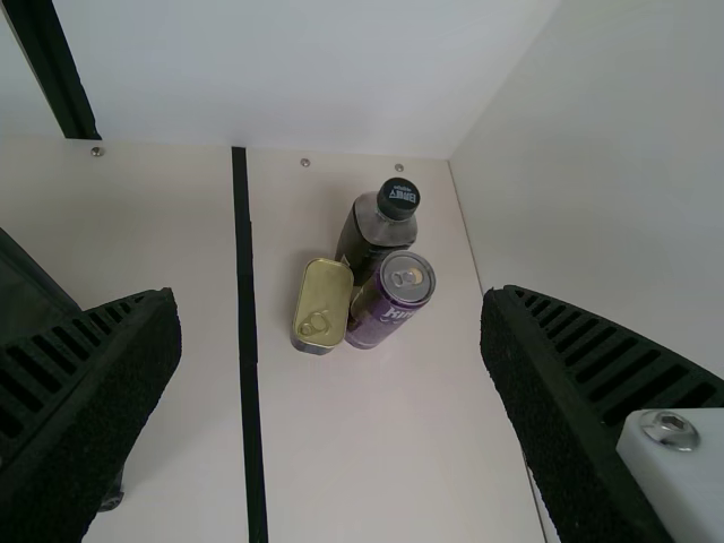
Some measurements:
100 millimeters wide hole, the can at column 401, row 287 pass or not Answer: Yep
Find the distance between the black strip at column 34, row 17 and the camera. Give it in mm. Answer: About 403 millimeters
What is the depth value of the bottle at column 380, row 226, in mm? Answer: About 447 millimeters
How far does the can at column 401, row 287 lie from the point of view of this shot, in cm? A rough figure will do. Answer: About 40 centimeters
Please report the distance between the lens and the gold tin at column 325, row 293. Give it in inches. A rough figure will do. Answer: About 19 inches
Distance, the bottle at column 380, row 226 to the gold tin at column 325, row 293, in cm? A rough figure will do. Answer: About 10 centimeters
